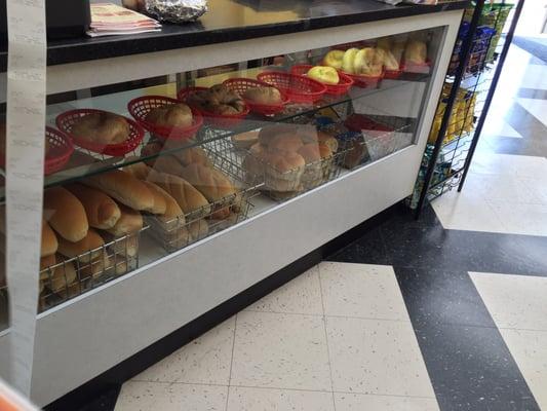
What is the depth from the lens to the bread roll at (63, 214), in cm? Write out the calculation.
Edges: (47, 188), (82, 239)
Physical size across the line of sight ≈ 14.7 cm
Size in the image = √((82 - 47)² + (239 - 188)²) = 62 px
Focal length ≈ 440 px
Depth = focal length · physical size / size in the image = 440 · 14.7 / 62 = 104.3 cm
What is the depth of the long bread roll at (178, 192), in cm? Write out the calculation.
Edges: (151, 169), (202, 215)
Physical size across the line of sight ≈ 20.9 cm
Size in the image = √((202 - 151)² + (215 - 169)²) = 69 px
Depth = focal length · physical size / size in the image = 440 · 20.9 / 69 = 133.3 cm
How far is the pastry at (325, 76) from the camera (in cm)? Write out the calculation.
Edges: (307, 72), (339, 79)
Physical size across the line of sight ≈ 12.5 cm
Size in the image = √((339 - 307)² + (79 - 72)²) = 33 px
Depth = focal length · physical size / size in the image = 440 · 12.5 / 33 = 166.7 cm
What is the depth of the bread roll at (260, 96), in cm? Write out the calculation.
Edges: (243, 95), (281, 96)
Physical size across the line of sight ≈ 12.5 cm
Size in the image = √((281 - 243)² + (96 - 95)²) = 38 px
Depth = focal length · physical size / size in the image = 440 · 12.5 / 38 = 144.7 cm
